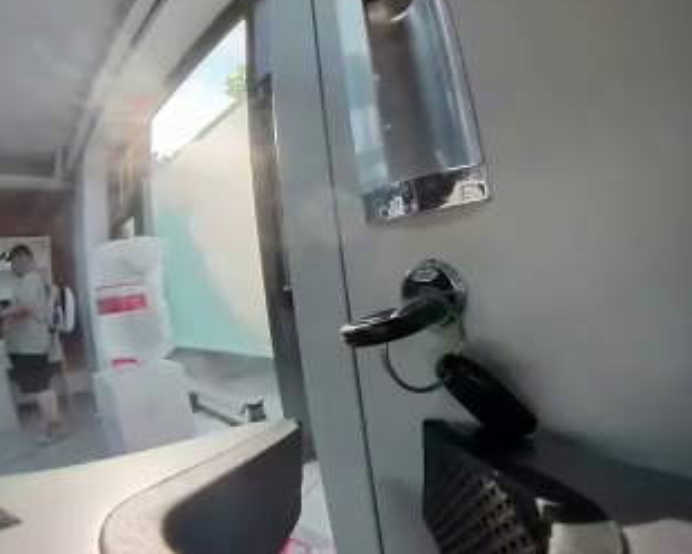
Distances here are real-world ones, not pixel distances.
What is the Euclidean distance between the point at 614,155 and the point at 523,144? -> 2.1 cm
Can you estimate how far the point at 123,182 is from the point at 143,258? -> 225.4 cm
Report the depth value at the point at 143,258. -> 116.4 cm
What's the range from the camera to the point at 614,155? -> 5.6 cm
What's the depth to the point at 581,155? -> 6.1 cm
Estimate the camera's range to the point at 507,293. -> 7.6 cm
